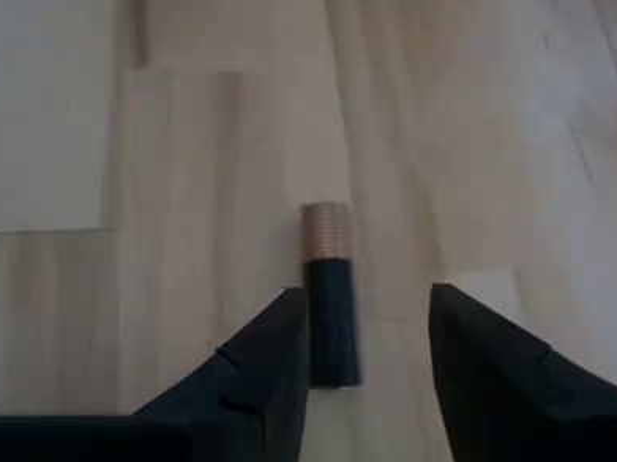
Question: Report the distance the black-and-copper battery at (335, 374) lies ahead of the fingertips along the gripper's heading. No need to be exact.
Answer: about 1 centimetre

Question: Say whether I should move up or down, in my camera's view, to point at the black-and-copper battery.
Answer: down

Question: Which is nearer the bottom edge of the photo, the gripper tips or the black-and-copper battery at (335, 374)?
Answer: the black-and-copper battery at (335, 374)

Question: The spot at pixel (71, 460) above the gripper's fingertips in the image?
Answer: no

